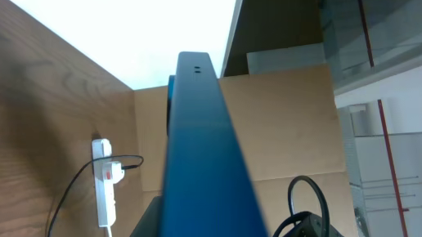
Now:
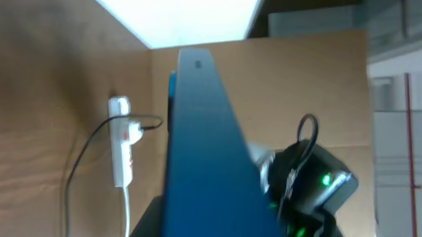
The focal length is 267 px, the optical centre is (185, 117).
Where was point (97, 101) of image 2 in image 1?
[80, 144]
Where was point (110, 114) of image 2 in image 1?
[94, 156]
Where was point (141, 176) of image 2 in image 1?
[124, 216]
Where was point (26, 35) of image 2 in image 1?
[13, 89]
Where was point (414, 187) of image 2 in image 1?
[402, 210]
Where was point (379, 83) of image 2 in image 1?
[356, 110]
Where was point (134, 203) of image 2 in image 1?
out of view
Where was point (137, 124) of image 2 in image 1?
[119, 164]
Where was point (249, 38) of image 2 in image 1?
[225, 76]
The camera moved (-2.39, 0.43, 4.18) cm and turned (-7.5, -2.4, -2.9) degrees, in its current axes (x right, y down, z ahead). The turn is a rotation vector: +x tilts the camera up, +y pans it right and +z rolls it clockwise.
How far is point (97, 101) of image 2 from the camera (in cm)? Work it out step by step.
In image 1: (80, 144)
Lens distortion: small
Without the rotation = (80, 144) rotated by (7.5, 2.4, 2.9) degrees = (93, 104)
Disparity in x = 93 − 97 = -4 px, too small to triangulate
Depth ≈ 54.9 cm
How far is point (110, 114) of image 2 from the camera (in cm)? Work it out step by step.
In image 1: (94, 156)
Lens distortion: small
Without the rotation = (94, 156) rotated by (7.5, 2.4, 2.9) degrees = (106, 116)
Disparity in x = 106 − 110 = -4 px, too small to triangulate
Depth ≈ 59.9 cm
